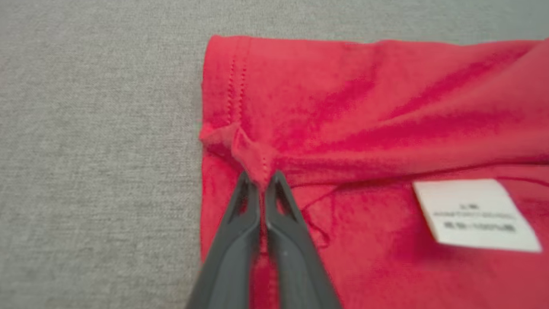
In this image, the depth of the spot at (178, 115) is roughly 0.128 m.
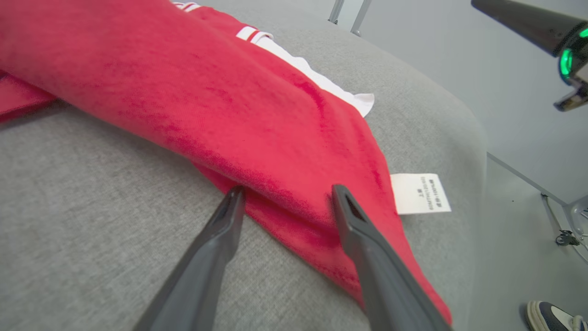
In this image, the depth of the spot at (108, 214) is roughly 0.089 m.
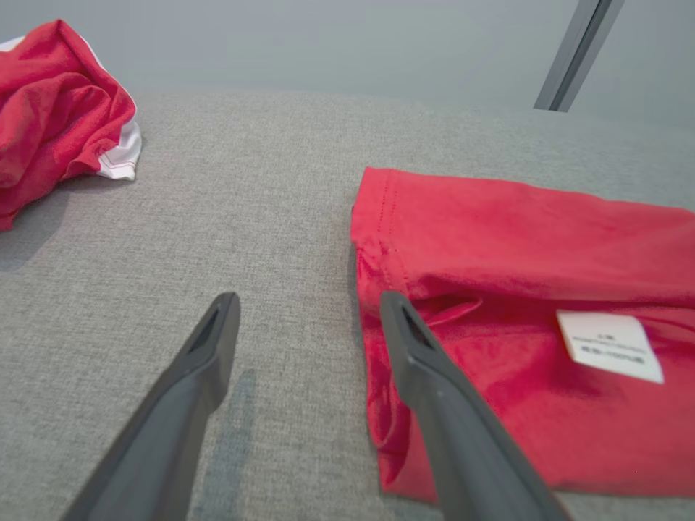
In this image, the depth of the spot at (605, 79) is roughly 0.567 m.
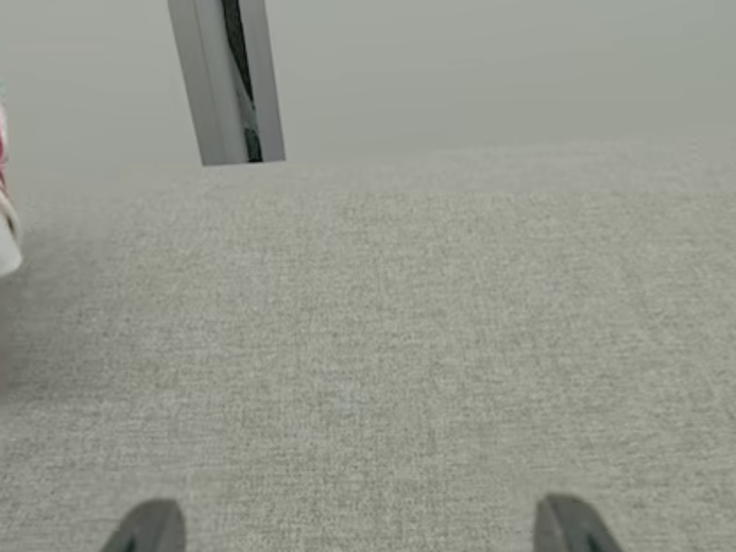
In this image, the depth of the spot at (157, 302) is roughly 0.272 m.
